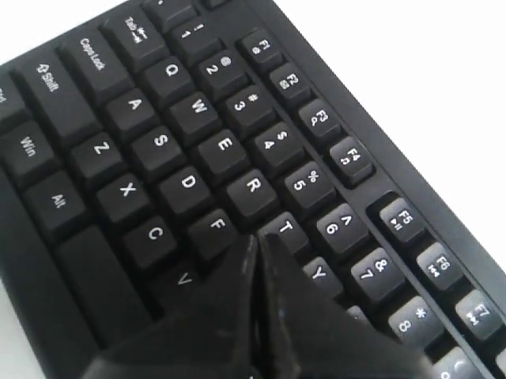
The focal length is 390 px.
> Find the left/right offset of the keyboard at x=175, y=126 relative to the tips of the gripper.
3.0 cm to the left to line up with the keyboard at x=175, y=126.
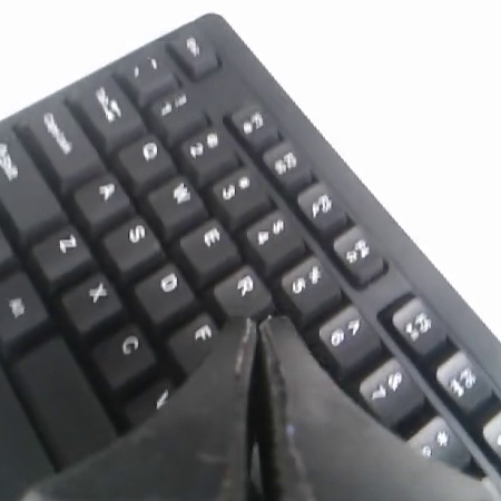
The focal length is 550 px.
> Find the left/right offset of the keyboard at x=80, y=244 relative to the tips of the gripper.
5.4 cm to the left to line up with the keyboard at x=80, y=244.
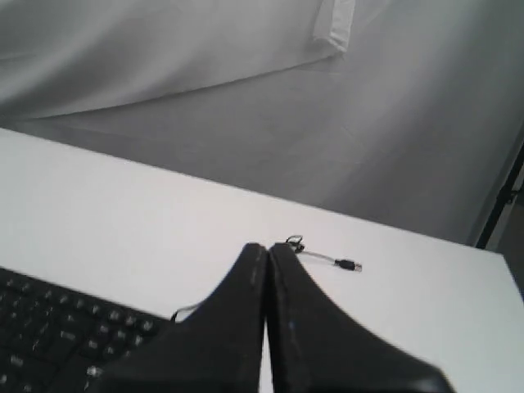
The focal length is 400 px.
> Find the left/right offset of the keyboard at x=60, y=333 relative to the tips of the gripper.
20.0 cm to the left to line up with the keyboard at x=60, y=333.
